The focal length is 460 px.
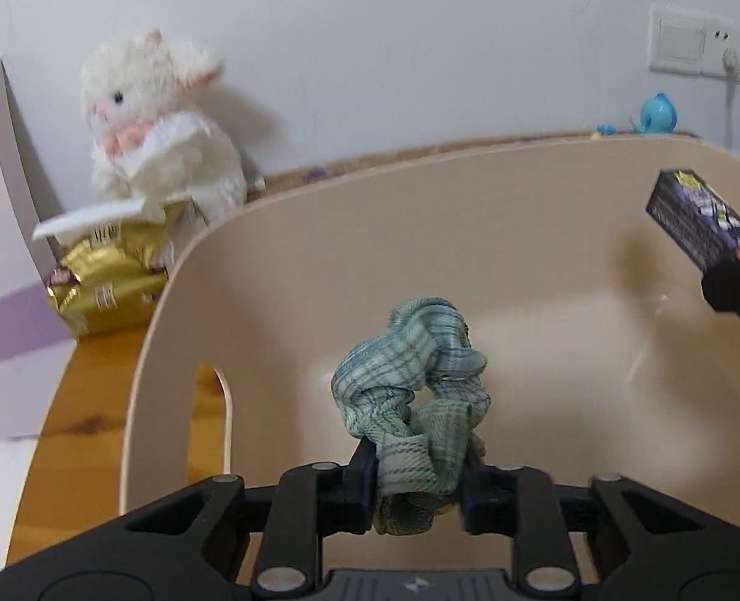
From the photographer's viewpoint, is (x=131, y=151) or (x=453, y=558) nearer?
(x=453, y=558)

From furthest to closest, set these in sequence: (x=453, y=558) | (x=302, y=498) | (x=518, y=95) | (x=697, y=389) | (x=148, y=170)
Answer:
(x=518, y=95)
(x=148, y=170)
(x=697, y=389)
(x=453, y=558)
(x=302, y=498)

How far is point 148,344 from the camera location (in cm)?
14.8

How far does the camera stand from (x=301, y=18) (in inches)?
16.43

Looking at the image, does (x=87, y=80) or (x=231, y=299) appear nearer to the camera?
(x=231, y=299)

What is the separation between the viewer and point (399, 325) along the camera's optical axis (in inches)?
5.86

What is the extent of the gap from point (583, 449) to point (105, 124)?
46.3 centimetres

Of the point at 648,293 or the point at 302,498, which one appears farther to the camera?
the point at 648,293

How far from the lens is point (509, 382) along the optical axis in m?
0.248

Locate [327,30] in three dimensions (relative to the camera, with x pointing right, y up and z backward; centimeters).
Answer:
(-5.1, 28.8, -42.8)

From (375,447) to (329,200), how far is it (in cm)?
13.0

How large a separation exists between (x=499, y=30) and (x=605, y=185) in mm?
313

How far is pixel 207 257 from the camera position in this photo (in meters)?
0.203

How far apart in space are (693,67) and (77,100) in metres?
0.777

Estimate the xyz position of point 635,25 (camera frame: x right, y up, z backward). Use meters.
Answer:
(0.308, 0.346, -0.415)

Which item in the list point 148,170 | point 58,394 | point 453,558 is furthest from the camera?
point 148,170

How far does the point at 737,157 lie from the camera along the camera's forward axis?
0.187m

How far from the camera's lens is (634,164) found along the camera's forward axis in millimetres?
220

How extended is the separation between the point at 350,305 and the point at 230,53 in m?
0.357

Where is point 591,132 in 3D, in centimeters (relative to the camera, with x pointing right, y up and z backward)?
(27.4, 22.0, -50.7)

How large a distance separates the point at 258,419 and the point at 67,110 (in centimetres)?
48.8

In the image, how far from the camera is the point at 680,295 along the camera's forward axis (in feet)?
0.835

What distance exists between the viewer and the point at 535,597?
2.04 inches
